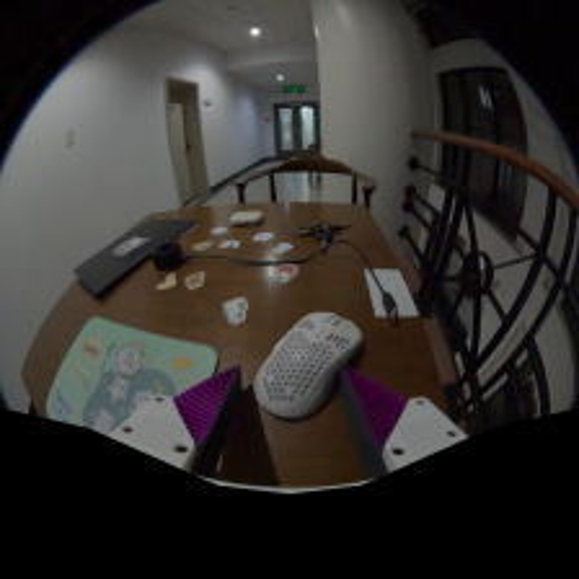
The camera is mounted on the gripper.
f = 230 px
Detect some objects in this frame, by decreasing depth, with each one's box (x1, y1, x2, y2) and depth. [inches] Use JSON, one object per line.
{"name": "wooden chair", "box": [235, 147, 377, 209], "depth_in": 43.2}
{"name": "paper sticker", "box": [111, 238, 150, 256], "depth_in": 17.2}
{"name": "black laptop", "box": [75, 220, 199, 297], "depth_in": 13.8}
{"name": "paper sticker", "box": [158, 274, 176, 290], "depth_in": 13.2}
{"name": "paper sticker", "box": [184, 271, 204, 290], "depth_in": 13.0}
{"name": "paper sticker", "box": [274, 264, 300, 284], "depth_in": 13.0}
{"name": "white paper card", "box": [364, 269, 419, 318], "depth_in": 12.4}
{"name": "paper sticker", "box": [222, 297, 248, 326], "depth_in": 10.8}
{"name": "black cable", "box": [184, 240, 398, 323], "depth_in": 10.2}
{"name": "white computer mouse", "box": [253, 313, 362, 419], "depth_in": 6.8}

